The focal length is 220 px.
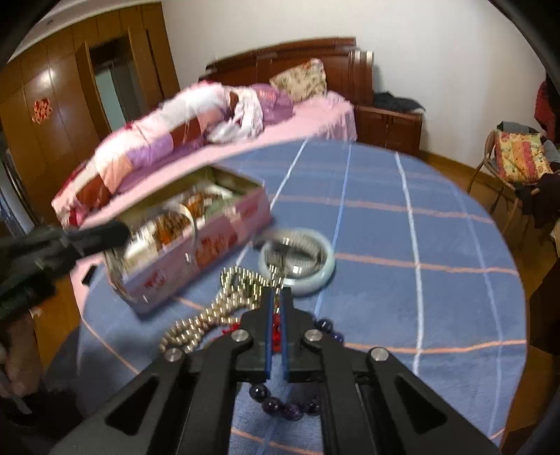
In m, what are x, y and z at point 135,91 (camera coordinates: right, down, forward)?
(-1.913, -2.062, 1.993)

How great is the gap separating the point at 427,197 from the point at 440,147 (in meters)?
1.901

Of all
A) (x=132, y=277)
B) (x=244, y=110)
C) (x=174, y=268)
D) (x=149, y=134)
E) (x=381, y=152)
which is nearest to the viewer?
(x=132, y=277)

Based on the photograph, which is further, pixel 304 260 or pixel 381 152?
pixel 381 152

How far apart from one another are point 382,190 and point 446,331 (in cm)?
20.6

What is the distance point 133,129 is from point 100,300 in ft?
3.258

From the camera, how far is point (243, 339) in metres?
0.076

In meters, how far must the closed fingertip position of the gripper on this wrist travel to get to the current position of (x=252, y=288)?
0.061

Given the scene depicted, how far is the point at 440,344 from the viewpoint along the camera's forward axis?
118 millimetres

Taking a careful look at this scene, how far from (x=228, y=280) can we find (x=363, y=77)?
1798 mm

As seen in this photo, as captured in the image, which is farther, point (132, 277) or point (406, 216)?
point (406, 216)

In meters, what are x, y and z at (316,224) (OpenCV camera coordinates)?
(0.051, -0.017, 0.248)

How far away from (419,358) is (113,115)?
4.135 m

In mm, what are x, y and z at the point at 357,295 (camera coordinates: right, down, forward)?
(75, 49, 174)

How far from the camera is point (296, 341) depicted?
79 mm

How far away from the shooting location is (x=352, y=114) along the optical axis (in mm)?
1321

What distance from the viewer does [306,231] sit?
22.0 cm

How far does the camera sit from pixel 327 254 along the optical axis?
0.638ft

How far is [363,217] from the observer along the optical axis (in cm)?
24.2

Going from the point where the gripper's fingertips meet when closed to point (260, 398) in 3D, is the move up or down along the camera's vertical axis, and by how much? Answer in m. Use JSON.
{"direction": "down", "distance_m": 0.076}

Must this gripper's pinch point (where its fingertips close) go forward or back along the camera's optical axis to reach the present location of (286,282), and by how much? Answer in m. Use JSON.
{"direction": "forward", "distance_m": 0.050}

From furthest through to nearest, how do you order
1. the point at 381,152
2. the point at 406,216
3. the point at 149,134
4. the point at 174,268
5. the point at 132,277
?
the point at 149,134
the point at 381,152
the point at 406,216
the point at 174,268
the point at 132,277

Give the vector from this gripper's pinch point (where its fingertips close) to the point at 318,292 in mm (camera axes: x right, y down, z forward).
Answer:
(40, 11, 56)

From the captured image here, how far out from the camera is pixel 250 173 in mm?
355

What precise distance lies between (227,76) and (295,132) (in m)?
1.671

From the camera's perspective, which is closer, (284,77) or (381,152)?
(381,152)

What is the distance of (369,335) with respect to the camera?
0.146 metres
